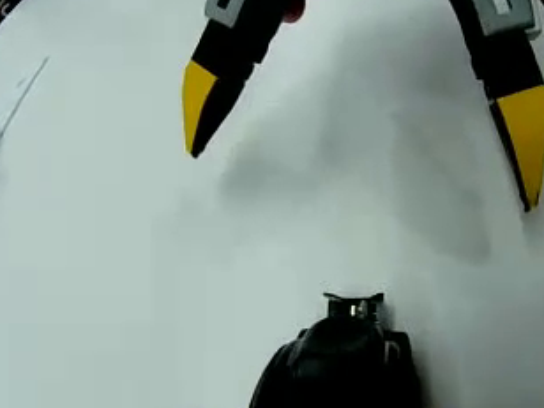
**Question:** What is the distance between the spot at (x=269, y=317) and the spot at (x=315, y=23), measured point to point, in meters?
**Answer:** It's about 0.225 m.

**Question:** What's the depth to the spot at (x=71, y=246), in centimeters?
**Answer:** Its depth is about 23.3 cm.

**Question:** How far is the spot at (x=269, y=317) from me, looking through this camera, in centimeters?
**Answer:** Somewhere near 17.0 cm.

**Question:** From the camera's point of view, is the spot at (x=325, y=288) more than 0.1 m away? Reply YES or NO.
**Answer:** YES

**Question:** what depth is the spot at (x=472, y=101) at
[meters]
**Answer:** The depth is 0.196 m.

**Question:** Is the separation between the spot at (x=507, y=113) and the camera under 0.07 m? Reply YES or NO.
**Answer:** NO

